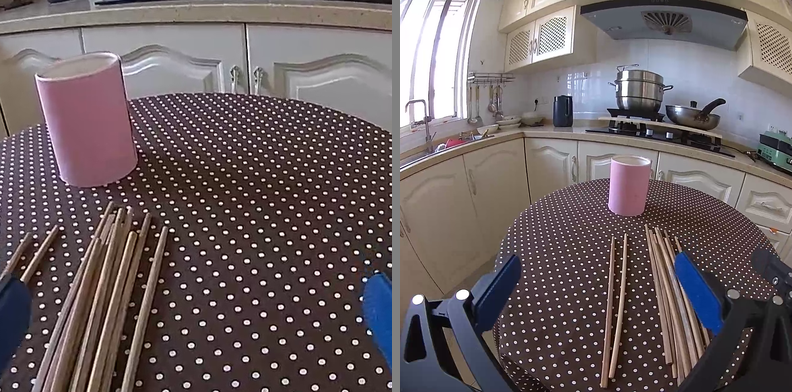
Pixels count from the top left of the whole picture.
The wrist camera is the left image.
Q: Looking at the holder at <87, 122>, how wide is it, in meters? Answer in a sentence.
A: The estimated width of the holder at <87, 122> is 0.077m.
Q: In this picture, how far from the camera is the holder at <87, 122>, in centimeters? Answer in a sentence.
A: The depth of the holder at <87, 122> is 35.9cm.
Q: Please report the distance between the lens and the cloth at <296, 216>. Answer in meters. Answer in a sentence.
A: The camera is separated from the cloth at <296, 216> by 0.320m.
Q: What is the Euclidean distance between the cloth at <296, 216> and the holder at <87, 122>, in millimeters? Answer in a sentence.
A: From the cloth at <296, 216> to the holder at <87, 122> it is 195mm.
